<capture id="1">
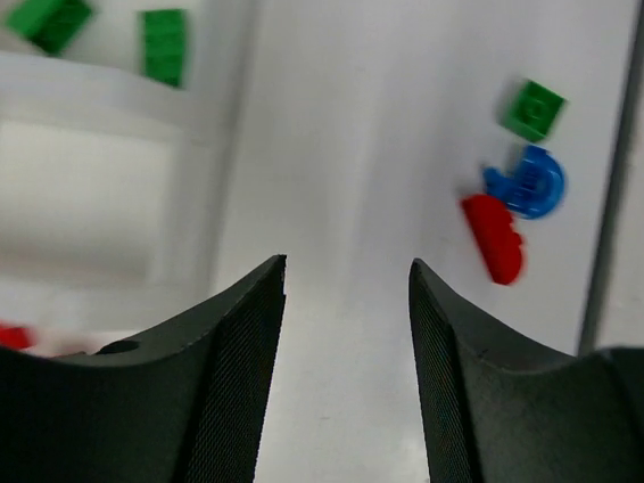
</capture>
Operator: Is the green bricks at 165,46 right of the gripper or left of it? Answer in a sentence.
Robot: The lateral correction needed for the green bricks at 165,46 is to the left.
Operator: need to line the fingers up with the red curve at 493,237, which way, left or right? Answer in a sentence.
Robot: The red curve at 493,237 lies to the gripper's right.
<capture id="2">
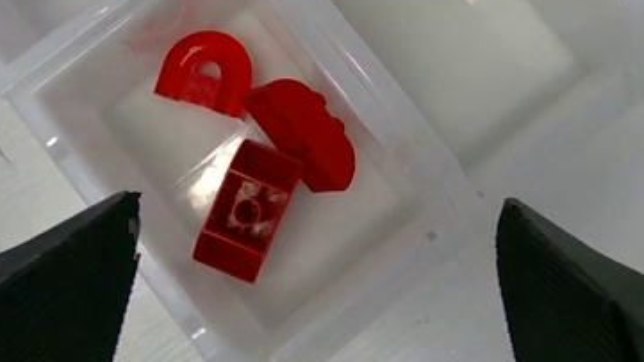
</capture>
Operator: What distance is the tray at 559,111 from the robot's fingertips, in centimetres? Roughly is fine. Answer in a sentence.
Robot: The separation between the fingertips and the tray at 559,111 measures 23cm.
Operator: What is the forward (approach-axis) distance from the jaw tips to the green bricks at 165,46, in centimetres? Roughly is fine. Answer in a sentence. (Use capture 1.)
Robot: Moving straight along its axis, the tool tip reaches the level of the green bricks at 165,46 after 20cm.
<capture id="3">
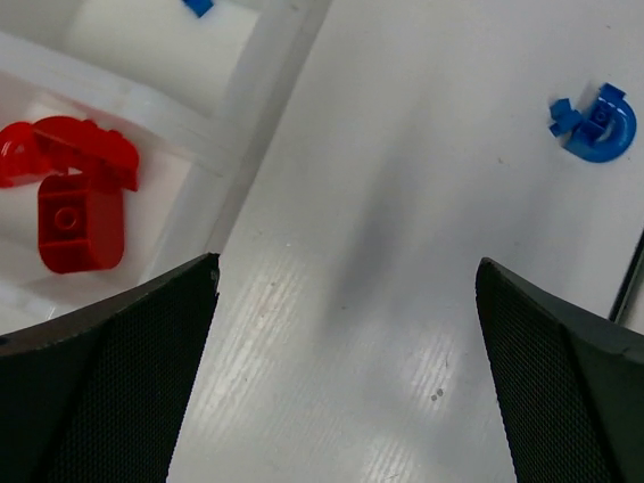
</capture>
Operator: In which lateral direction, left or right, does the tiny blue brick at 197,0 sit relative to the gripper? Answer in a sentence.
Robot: In the photo, the tiny blue brick at 197,0 is found to the left of the gripper.
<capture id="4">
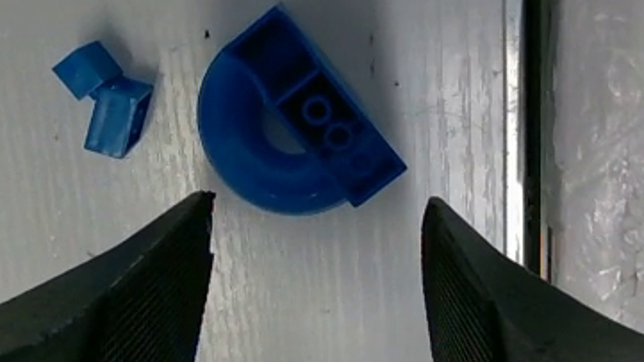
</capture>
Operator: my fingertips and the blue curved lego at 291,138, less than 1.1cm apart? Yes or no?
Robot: no
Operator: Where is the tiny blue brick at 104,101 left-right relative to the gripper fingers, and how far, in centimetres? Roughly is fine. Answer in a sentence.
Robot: The side-to-side move that centers the gripper on the tiny blue brick at 104,101 is 5cm left.
